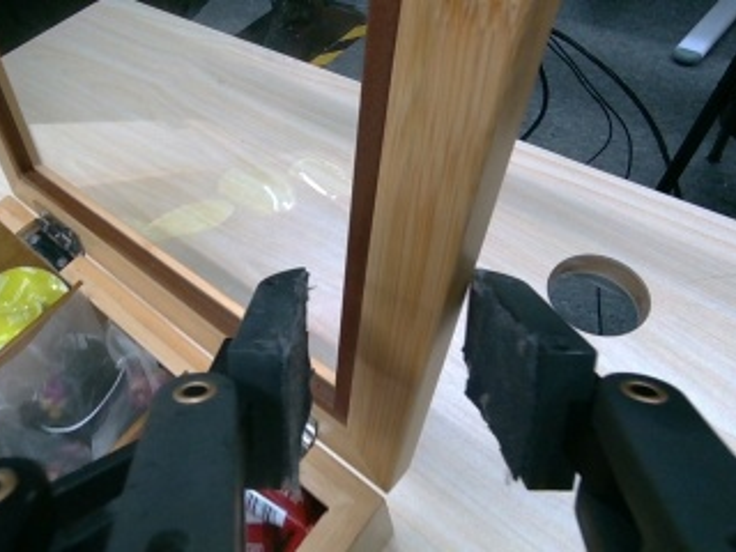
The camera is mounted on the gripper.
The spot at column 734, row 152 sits 1.132 meters from the camera.
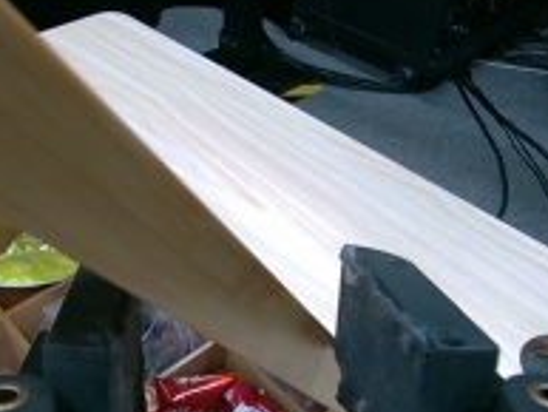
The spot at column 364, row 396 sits 0.089 meters from the camera.
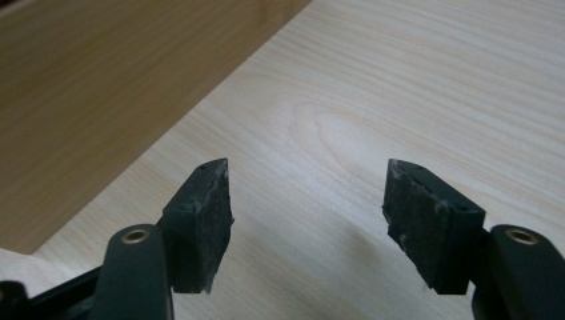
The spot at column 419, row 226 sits 0.075 meters from the camera.
